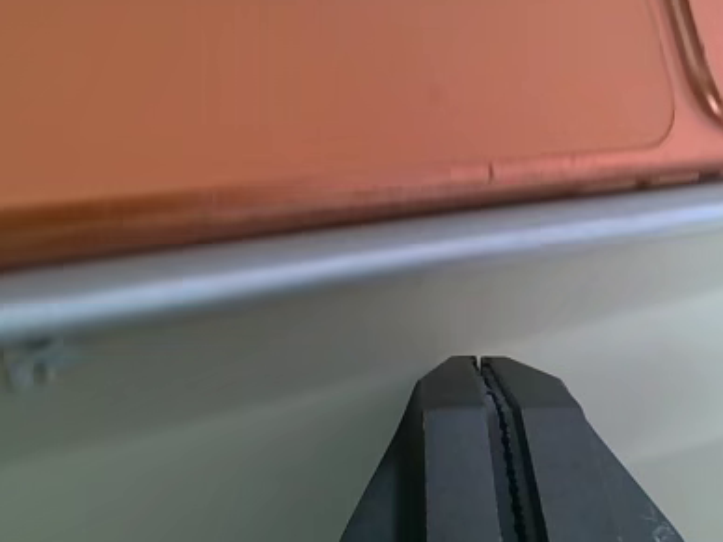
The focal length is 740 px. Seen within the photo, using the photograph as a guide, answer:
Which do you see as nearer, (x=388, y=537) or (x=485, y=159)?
(x=388, y=537)

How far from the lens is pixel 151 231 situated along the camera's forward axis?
75mm

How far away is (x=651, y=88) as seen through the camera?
104mm

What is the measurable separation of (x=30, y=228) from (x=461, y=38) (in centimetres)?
5.3

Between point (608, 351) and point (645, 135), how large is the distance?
3.5 centimetres

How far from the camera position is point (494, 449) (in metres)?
0.072

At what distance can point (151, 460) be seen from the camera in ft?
0.288

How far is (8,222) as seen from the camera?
0.069 m

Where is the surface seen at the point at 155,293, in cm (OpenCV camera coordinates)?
(-2.1, 0.2, 7.9)

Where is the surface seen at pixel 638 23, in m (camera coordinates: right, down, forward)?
(0.040, -0.035, 0.105)

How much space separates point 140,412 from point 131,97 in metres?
0.037

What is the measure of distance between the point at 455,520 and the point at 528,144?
0.050 m

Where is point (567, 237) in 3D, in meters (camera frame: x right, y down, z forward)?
(0.027, -0.004, 0.097)

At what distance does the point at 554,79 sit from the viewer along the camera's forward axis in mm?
96

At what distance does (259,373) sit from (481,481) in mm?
38

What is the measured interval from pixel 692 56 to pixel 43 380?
98mm

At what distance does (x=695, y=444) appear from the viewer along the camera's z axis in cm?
12.0

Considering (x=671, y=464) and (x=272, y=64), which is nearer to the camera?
(x=272, y=64)

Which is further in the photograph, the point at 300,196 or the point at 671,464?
the point at 671,464

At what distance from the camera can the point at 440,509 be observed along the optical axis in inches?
2.46

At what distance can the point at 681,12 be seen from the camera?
109 mm
